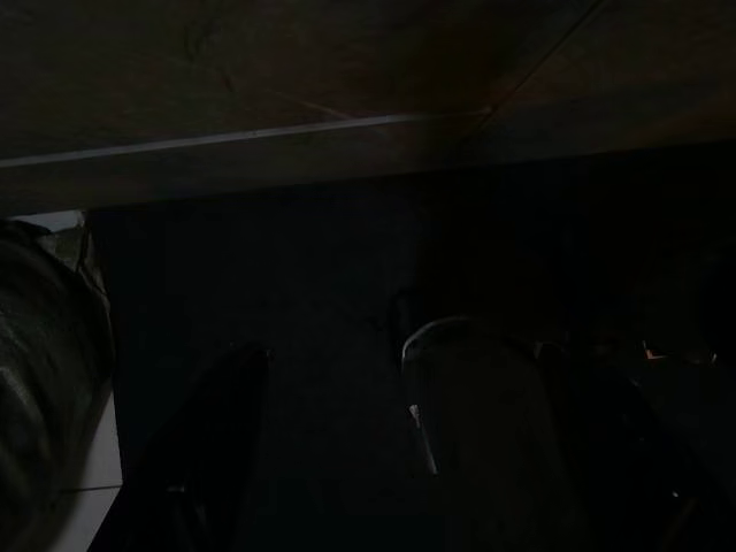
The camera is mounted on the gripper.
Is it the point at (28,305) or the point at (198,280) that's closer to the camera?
For the point at (28,305) versus the point at (198,280), closer to the camera is the point at (28,305).

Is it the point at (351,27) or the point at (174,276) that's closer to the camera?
For the point at (351,27) versus the point at (174,276), closer to the camera is the point at (351,27).

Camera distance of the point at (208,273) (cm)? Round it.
The point at (208,273) has a depth from the camera of 68 cm.

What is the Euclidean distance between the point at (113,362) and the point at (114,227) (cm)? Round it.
As the crow flies, the point at (113,362) to the point at (114,227) is 20 cm.

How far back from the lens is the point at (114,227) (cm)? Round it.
The range from the camera to the point at (114,227) is 69 cm.

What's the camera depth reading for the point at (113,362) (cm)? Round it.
The z-distance from the camera to the point at (113,362) is 70 cm.

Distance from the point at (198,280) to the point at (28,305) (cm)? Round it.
A string stretched from the point at (28,305) to the point at (198,280) would measure 21 cm.

